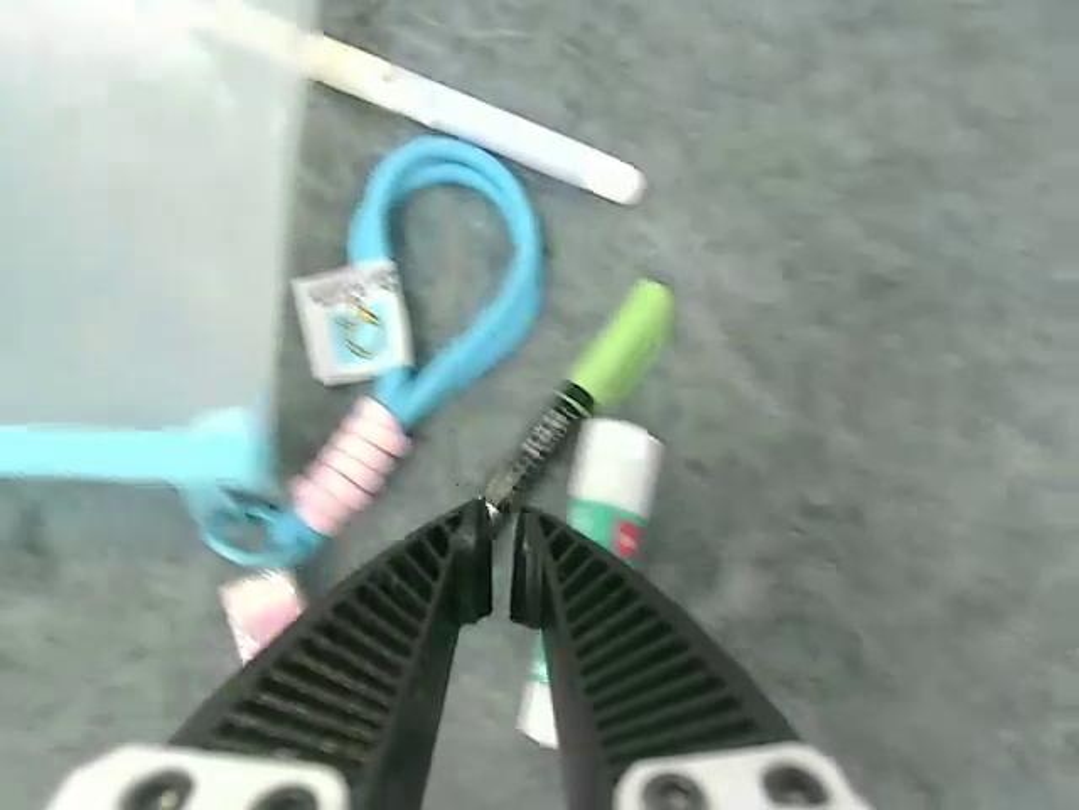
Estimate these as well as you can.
viewer distance to the paper label at <349, 307> - 21.5 centimeters
the paper label at <349, 307> - width - 2.8 centimeters
